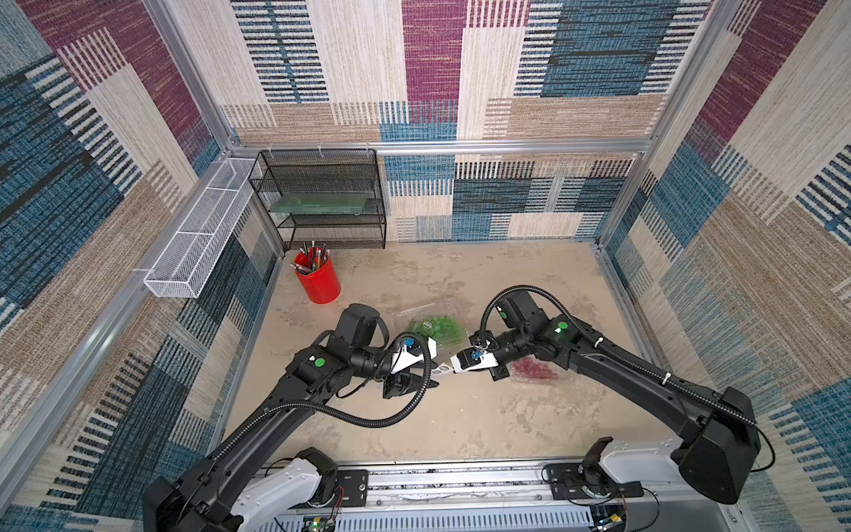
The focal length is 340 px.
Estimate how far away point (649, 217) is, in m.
1.01
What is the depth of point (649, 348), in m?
1.02
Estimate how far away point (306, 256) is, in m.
0.99
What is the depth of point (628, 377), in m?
0.48
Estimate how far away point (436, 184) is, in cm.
108.7
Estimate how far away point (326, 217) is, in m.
1.17
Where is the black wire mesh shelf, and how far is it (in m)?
(310, 196), 1.092 m
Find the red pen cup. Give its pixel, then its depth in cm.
(315, 271), 97.2 cm
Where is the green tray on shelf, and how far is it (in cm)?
(295, 203), 100.0 cm
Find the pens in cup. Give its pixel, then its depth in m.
(312, 259), 1.013 m
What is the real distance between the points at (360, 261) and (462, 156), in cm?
49.5
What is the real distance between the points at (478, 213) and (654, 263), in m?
0.56
